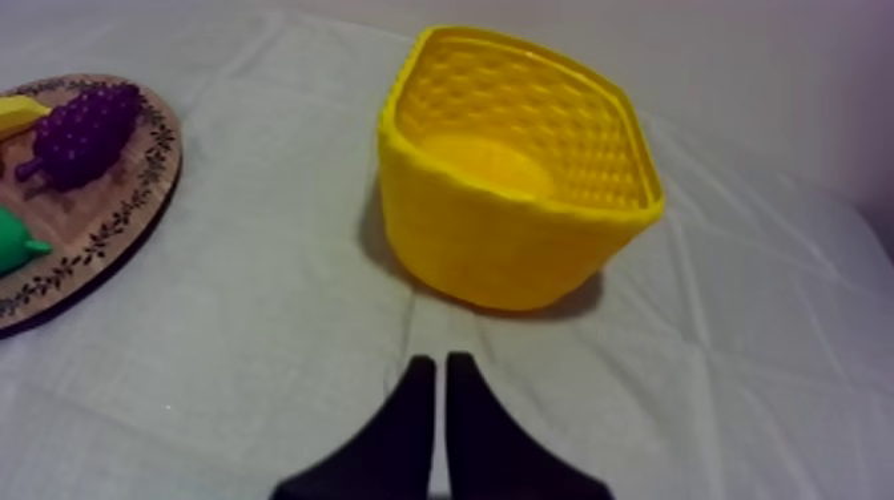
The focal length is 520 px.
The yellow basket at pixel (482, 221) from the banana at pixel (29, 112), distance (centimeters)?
40.9 centimeters.
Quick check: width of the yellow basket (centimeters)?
15.8 centimeters.
